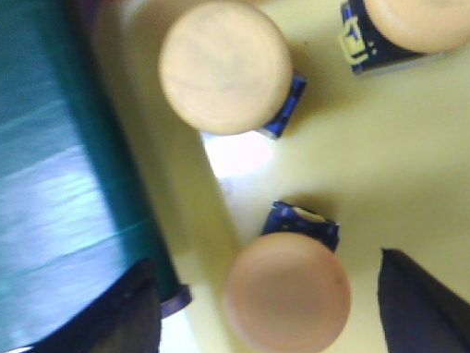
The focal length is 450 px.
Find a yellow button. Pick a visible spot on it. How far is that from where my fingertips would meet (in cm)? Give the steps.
Where the fingertips would meet: pixel (273, 289), depth ≈ 11.7 cm
Yellow button: pixel (225, 63), depth ≈ 13.5 cm
Ahead = object depth - fingertip depth = 13.5 - 11.7 = 1.8 cm
Right of the fingertips ≈ -1.4 cm
Down from the fingertips ≈ -6.3 cm
Total distance = √(ahead² + right² + down²) = √(1.8² + (-1.4)² + (-6.3)²) = 6.7 cm
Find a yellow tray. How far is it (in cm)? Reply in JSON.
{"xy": [435, 162], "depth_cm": 20.4}
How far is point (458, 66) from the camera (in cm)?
20.1
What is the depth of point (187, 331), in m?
0.20
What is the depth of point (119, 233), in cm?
14.8
